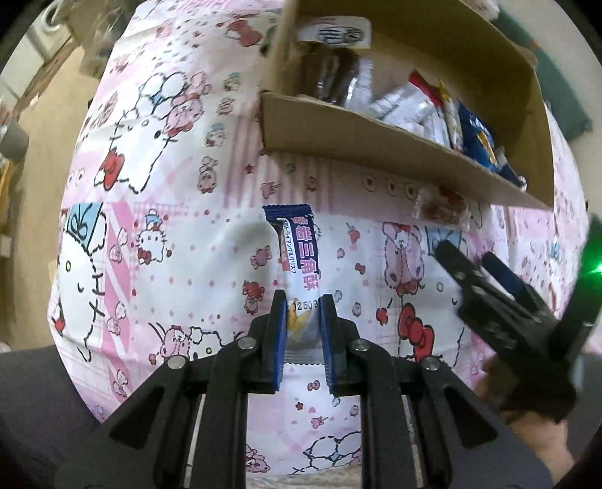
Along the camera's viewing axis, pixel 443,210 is 19.7 centimetres out.
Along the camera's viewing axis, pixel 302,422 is 13.5 centimetres out.
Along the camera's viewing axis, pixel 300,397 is 14.1 centimetres out.
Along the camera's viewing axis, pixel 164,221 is 14.4 centimetres out.
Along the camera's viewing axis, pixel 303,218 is 12.5 centimetres out.
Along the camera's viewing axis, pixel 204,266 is 14.7 centimetres out.
